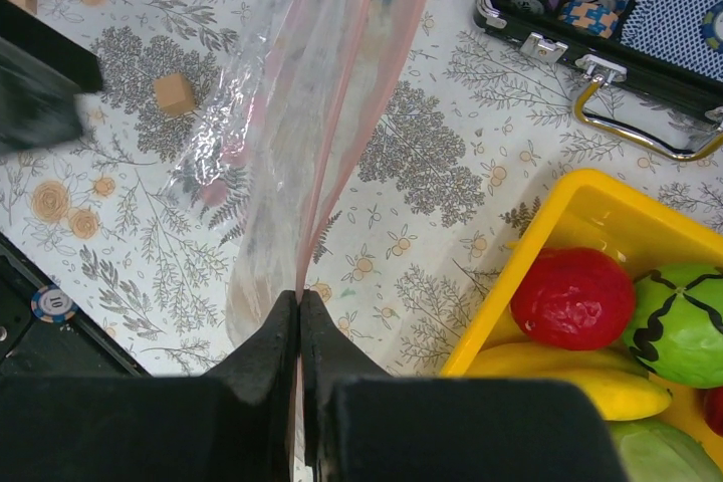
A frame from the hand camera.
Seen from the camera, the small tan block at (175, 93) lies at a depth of 14.4 inches.
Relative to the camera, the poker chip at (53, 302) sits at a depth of 15.8 inches.
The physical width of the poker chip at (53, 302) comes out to 1.6 inches.
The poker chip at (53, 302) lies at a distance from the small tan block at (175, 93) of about 8.7 inches.
